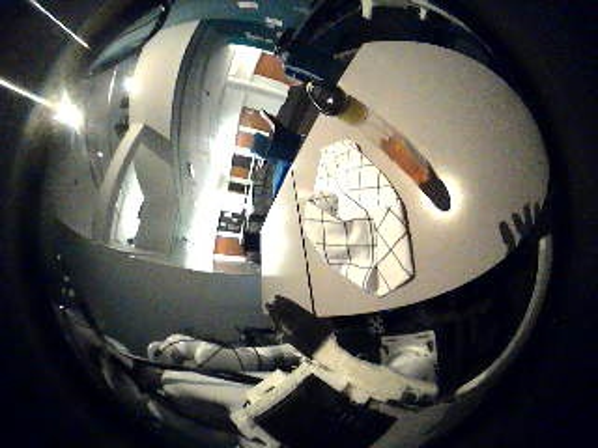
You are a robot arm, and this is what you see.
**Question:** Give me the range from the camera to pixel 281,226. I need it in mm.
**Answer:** About 885 mm from the camera.

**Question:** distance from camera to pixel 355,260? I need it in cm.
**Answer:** It's roughly 29.9 cm from the lens.

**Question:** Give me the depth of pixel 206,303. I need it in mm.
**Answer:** Roughly 1601 mm from the viewpoint.

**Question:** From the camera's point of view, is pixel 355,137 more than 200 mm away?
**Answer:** yes

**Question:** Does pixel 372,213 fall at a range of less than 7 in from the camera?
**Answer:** no

